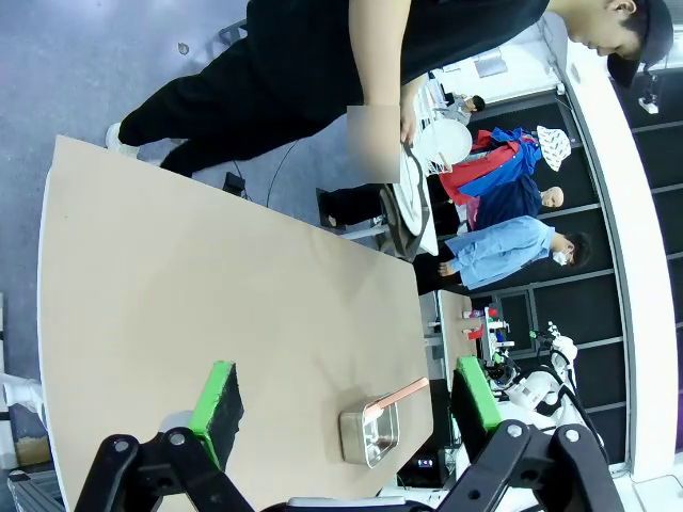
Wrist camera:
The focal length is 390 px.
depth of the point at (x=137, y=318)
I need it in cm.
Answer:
36.3 cm
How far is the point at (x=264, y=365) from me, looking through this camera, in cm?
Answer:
53.3 cm
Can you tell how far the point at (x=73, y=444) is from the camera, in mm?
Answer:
262 mm
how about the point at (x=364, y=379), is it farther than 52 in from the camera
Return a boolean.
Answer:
false
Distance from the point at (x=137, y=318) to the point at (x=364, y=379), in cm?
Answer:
55.8 cm
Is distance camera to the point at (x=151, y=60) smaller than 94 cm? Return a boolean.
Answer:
false
